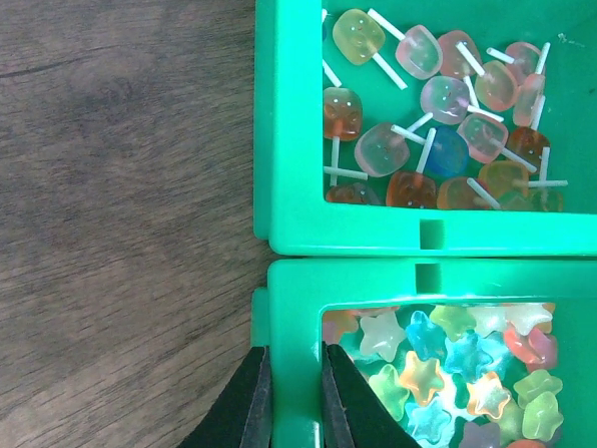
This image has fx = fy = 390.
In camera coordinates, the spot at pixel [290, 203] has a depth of 7.8cm.
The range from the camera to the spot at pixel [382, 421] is 5.9cm.
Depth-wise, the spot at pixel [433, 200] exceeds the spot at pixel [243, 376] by 9.2cm.
